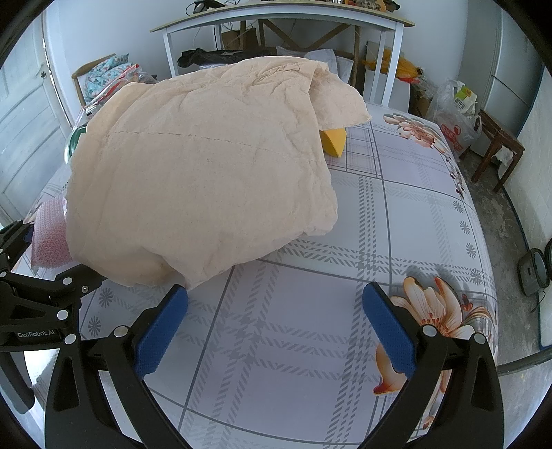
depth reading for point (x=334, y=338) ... 103 millimetres
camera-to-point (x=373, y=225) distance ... 150 millimetres
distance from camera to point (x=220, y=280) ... 128 millimetres
